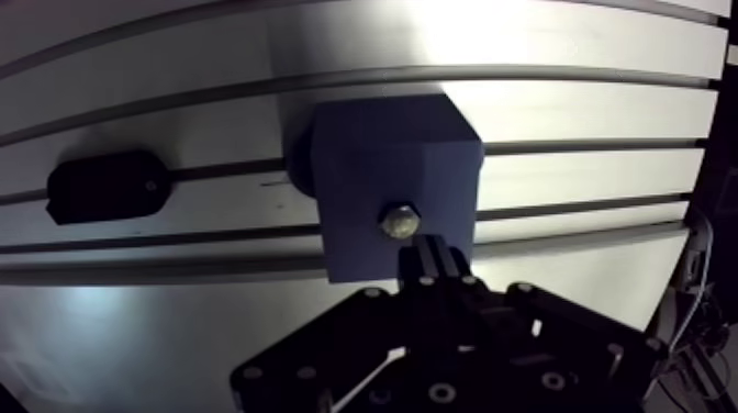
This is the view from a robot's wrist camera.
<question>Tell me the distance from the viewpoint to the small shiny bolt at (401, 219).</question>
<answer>The camera is 7.5 in from the small shiny bolt at (401, 219).</answer>
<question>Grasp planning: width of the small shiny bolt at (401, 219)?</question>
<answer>Around 0.7 in, I'd say.</answer>
